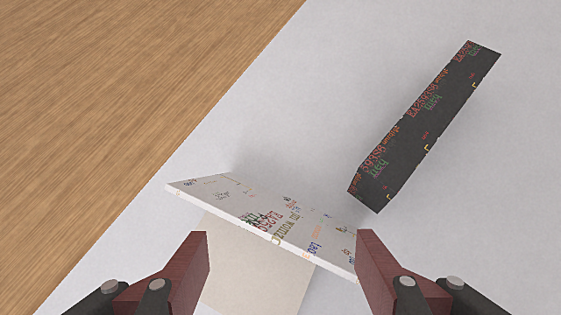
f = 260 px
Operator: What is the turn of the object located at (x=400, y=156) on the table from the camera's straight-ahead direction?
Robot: 47°
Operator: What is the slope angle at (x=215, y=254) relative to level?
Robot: 0°
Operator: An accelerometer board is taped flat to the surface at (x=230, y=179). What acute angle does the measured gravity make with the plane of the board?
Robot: 33°
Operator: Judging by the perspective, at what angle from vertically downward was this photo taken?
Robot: 29°
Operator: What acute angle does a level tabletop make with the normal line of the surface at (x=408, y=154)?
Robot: 90°
